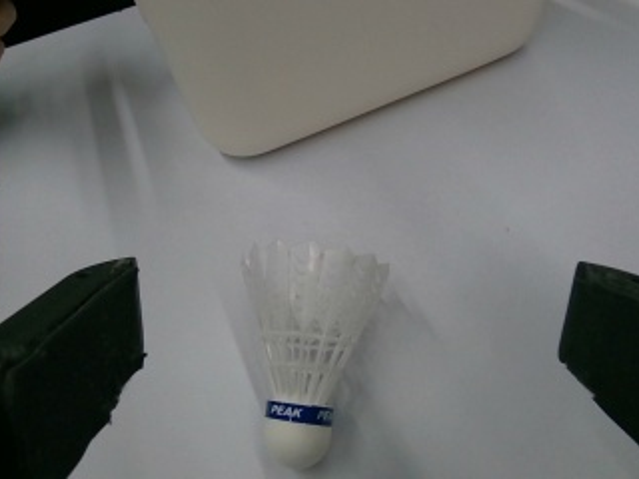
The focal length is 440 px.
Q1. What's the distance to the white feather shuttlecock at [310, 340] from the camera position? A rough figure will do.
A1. 16 centimeters

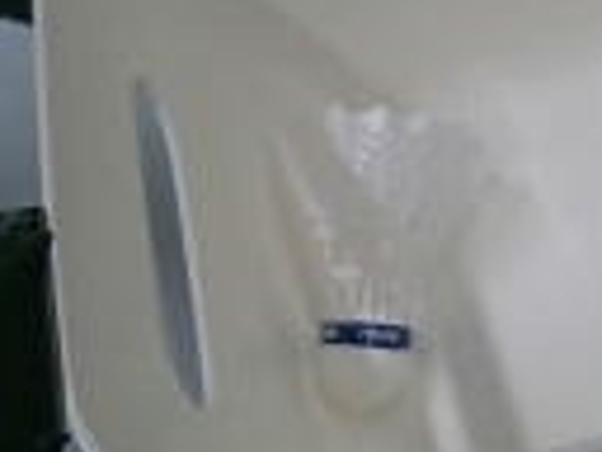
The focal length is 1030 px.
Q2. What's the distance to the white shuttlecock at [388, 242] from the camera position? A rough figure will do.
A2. 31 centimeters

